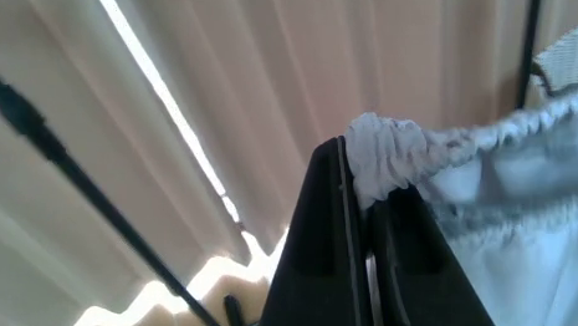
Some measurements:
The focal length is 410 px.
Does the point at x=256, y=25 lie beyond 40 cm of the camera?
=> yes
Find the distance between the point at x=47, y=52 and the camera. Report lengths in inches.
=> ~29.8 in
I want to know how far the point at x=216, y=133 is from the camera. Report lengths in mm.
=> ~969 mm
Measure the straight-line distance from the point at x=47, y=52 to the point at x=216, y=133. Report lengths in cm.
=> ~36.2 cm
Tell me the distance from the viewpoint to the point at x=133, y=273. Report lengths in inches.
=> ~47.1 in
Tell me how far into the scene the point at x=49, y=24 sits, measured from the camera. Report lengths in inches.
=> ~28.7 in
